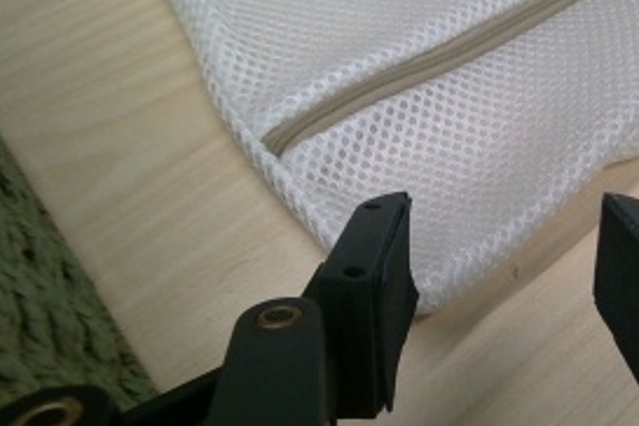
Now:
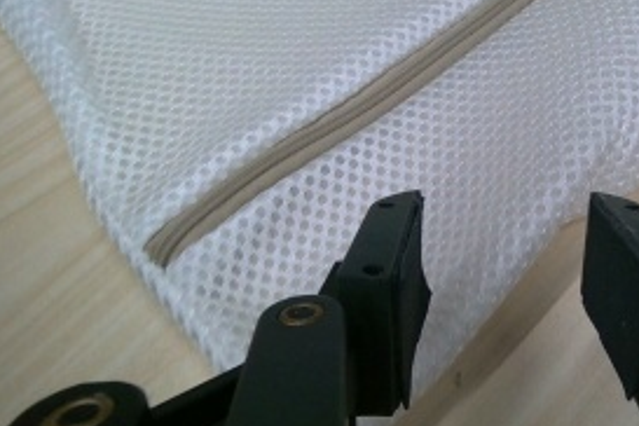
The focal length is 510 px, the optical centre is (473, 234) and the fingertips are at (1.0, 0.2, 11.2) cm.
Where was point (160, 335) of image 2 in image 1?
[267, 214]
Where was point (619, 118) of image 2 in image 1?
out of view
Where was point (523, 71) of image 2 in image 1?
[585, 41]
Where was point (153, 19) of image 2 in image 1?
out of view
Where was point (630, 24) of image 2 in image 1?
out of view
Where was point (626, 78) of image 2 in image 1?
out of view
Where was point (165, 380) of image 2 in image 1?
[270, 248]
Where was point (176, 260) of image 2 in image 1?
[291, 151]
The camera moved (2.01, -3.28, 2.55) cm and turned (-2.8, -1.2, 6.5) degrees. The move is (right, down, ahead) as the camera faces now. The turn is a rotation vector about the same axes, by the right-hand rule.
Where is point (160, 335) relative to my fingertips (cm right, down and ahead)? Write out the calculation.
In image 1: (267, 214)
Lens distortion: small
Without the rotation = (267, 214) rotated by (2.8, 1.2, -6.5) degrees = (277, 212)
Disparity in y = 212 − 335 = -123 px
Pixels from centre = 212 − 234 = -22 px
Depth = (focal length × move down − pixels from centre × move ahead) / disparity = (510 × (-3.28) − (-22) × 2.55) / (-123) = (-1672.8 − (-56.1)) / (-123) = -1616.7 / (-123) = 13.1 cm
Right of the camera = (x − centre x) × depth / focal length = (160 − 473) × 13.1 / 510 = -8.0 cm
Down from the camera = (y − centre y) × depth / focal length = (335 − 234) × 13.1 / 510 = 2.6 cm
From the fingertips = (right, down, depth) − fingertips = (-8.0, 2.6, 13.1) − (1.0, 0.2, 11.2) = (-9.0, 2.4, 1.9) cm
Between the fingers? no
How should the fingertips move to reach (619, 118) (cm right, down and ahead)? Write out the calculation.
In image 1: out of view, so can't triangulate
Estimated depth ≈ 13.8 cm
Right of the camera = (x − centre x) × depth / focal length = (619 − 473) × 13.8 / 510 = 4.0 cm
Down from the camera = (y − centre y) × depth / focal length = (118 − 234) × 13.8 / 510 = -3.1 cm
From the fingertips = (right, down, depth) − fingertips = (4.0, -3.1, 13.8) − (1.0, 0.2, 11.2) = (3.0, -3.3, 2.6) cm
Between the fingers? no
